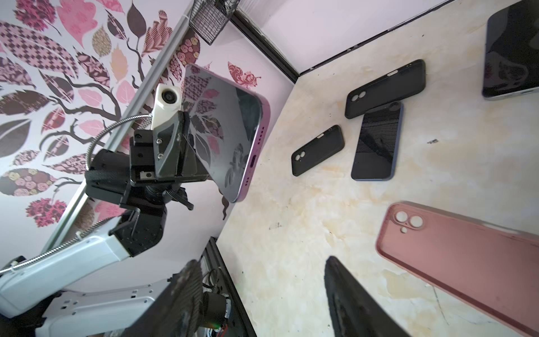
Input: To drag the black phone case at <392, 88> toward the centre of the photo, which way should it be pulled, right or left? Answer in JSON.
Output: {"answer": "left"}
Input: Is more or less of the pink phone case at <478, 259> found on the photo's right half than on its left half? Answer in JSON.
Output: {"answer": "more"}
